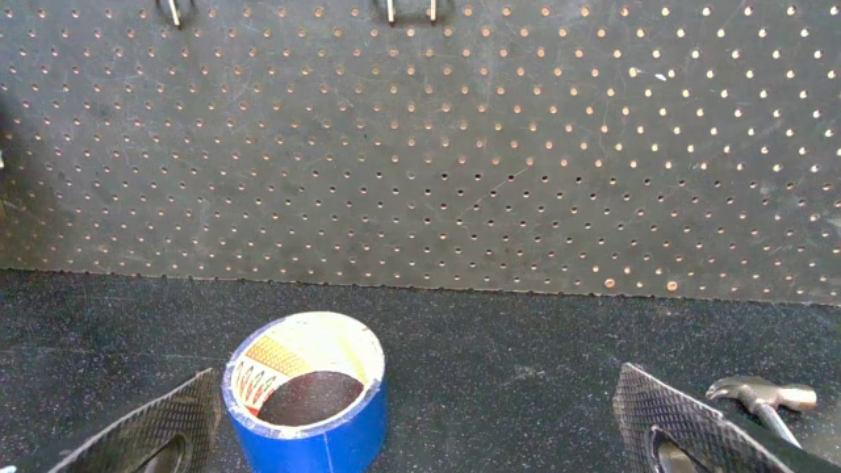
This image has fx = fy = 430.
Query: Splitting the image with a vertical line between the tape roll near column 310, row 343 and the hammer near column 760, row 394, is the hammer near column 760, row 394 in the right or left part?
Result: right
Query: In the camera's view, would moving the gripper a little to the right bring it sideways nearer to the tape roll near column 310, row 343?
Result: no
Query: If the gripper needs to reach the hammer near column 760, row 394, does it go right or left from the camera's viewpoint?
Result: right
